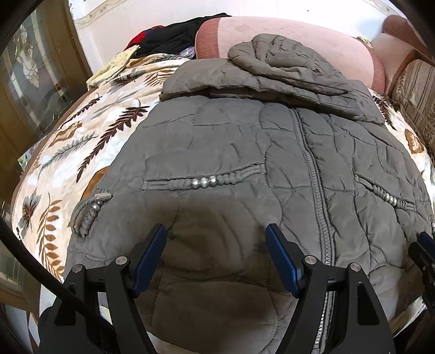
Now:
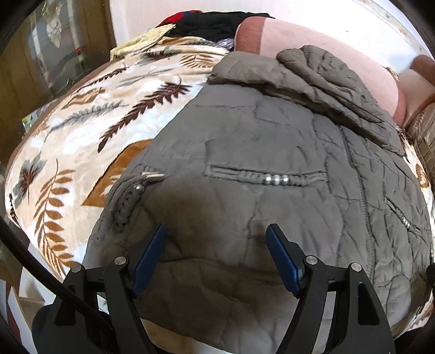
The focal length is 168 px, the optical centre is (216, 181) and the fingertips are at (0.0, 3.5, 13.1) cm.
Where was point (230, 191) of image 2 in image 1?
[159, 200]
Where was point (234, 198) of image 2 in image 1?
[161, 206]
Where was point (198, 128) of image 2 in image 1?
[141, 148]
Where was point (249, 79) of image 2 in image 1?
[192, 88]
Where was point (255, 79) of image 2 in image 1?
[197, 86]
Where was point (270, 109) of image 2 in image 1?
[210, 112]
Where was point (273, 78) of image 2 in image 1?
[214, 80]
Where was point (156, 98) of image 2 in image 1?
[118, 126]
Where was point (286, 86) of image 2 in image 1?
[226, 84]
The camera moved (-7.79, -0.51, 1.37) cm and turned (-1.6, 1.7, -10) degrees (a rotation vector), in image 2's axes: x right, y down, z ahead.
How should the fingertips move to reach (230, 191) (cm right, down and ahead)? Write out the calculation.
In image 1: (159, 200)
Lens distortion: small
With the camera's turn undone = (159, 200) rotated by (1.6, -1.7, 10) degrees = (151, 185)
Parallax in x = 151 − 230 = -79 px
Pixels from centre = 151 − 216 = -65 px
Depth = (focal length × move right − pixels from centre × move ahead) / parallax = (168 × (-7.79) − (-65) × 1.37) / (-79) = (-1308.72 − (-89.05)) / (-79) = -1219.67 / (-79) = 15.4 cm
Right of the camera = (x − centre x) × depth / focal length = (230 − 216) × 15.4 / 168 = 1.3 cm
Down from the camera = (y − centre y) × depth / focal length = (191 − 181) × 15.4 / 168 = 0.9 cm
Offset = (right, down, depth) − fingertips = (1.3, 0.9, 15.4) − (0.0, 3.5, 13.1) = (1.3, -2.6, 2.3) cm
Would closing now pinch that exact spot? no
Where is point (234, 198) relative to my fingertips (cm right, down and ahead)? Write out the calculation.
In image 1: (161, 206)
Lens distortion: small
With the camera's turn undone = (161, 206) rotated by (1.6, -1.7, 10) degrees = (152, 191)
Parallax in x = 152 − 234 = -82 px
Pixels from centre = 152 − 216 = -64 px
Depth = (focal length × move right − pixels from centre × move ahead) / parallax = (168 × (-7.79) − (-64) × 1.37) / (-82) = (-1308.72 − (-87.68)) / (-82) = -1221.04 / (-82) = 14.9 cm
Right of the camera = (x − centre x) × depth / focal length = (234 − 216) × 14.9 / 168 = 1.6 cm
Down from the camera = (y − centre y) × depth / focal length = (198 − 181) × 14.9 / 168 = 1.5 cm
Offset = (right, down, depth) − fingertips = (1.6, 1.5, 14.9) − (0.0, 3.5, 13.1) = (1.6, -2.0, 1.8) cm
Would closing now pinch that exact spot? no
